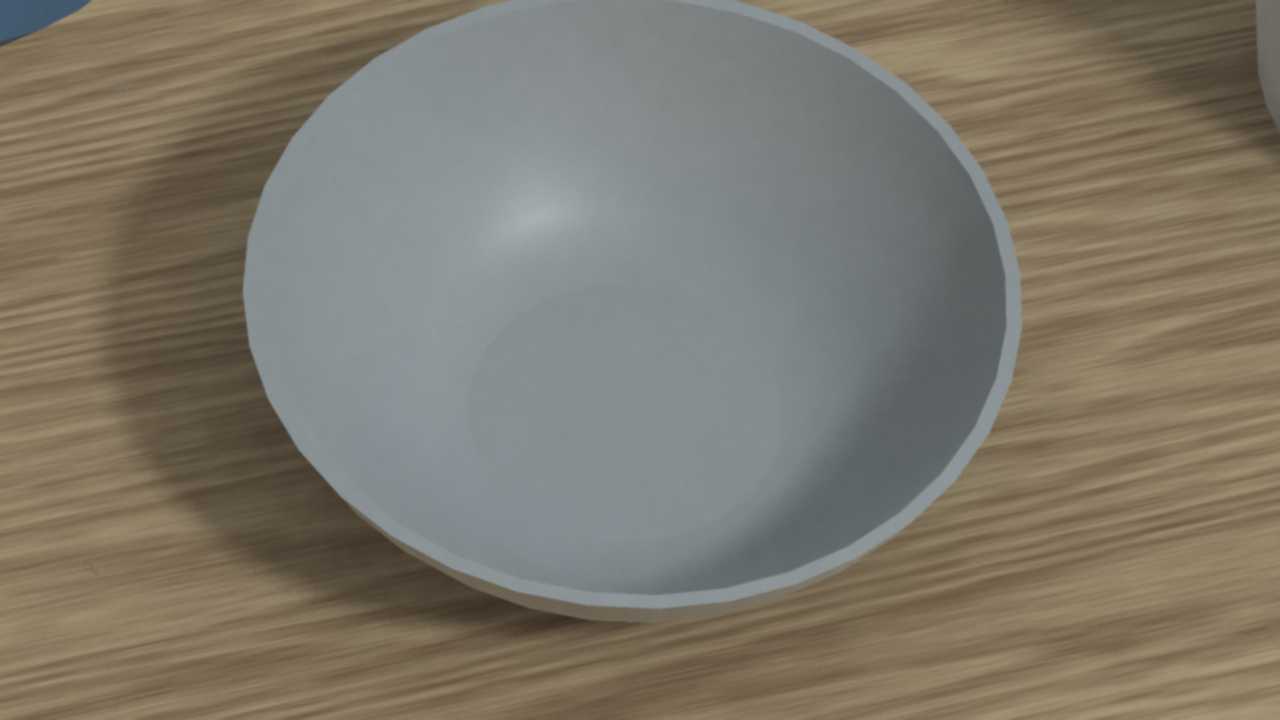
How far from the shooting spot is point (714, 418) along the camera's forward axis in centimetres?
97.8

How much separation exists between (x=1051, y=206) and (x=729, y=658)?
13.5 centimetres

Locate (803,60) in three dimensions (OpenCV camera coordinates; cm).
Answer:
(3.3, -6.1, 98.5)

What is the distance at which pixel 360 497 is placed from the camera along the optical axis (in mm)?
911

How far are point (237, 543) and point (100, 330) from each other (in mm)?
60

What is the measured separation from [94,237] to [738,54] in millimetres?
139

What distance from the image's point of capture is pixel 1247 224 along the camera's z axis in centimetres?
101.9

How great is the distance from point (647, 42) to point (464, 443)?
0.303 feet

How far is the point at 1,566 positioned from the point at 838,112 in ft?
0.632

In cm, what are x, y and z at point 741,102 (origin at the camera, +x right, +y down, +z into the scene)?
(2.1, -5.3, 99.4)

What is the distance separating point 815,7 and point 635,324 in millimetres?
99

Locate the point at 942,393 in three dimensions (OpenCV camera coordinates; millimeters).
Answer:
(60, 7, 956)

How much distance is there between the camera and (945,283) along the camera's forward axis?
0.968 m

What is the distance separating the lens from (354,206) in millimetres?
975

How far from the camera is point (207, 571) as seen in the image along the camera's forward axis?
0.955 meters

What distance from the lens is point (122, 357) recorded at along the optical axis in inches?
38.80

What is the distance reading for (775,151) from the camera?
994 millimetres

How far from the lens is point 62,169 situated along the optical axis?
39.91 inches
